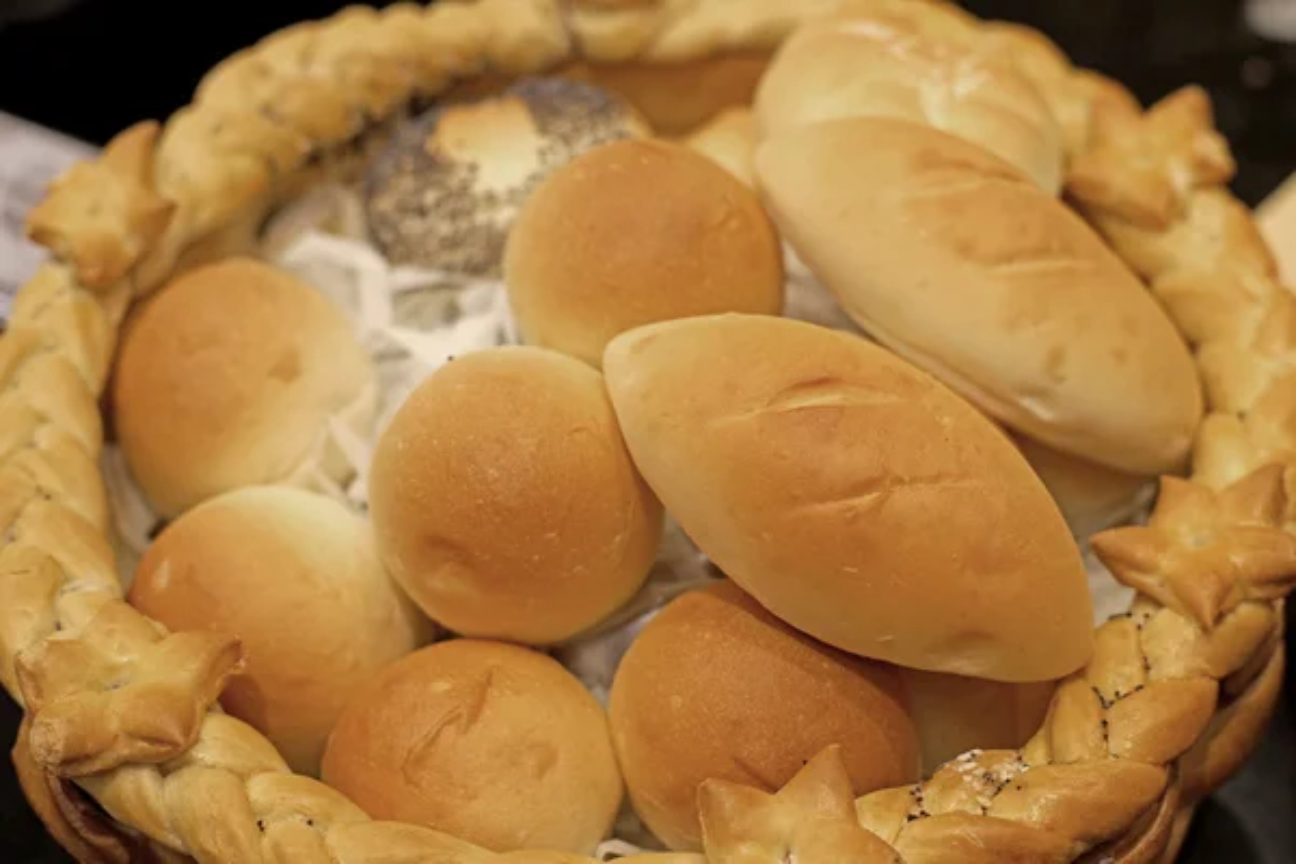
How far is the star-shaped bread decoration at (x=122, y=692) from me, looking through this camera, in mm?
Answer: Roughly 507 millimeters from the viewpoint.
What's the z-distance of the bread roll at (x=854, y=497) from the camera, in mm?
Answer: 514 millimeters, roughly.
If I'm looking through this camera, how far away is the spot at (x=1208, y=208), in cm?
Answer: I'd estimate 65.0 centimeters.
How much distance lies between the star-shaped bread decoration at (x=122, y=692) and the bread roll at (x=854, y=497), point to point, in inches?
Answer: roughly 7.3 inches
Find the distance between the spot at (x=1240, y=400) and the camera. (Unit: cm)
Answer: I'd say 59.3 centimeters.
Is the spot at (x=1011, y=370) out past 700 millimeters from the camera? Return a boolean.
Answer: false
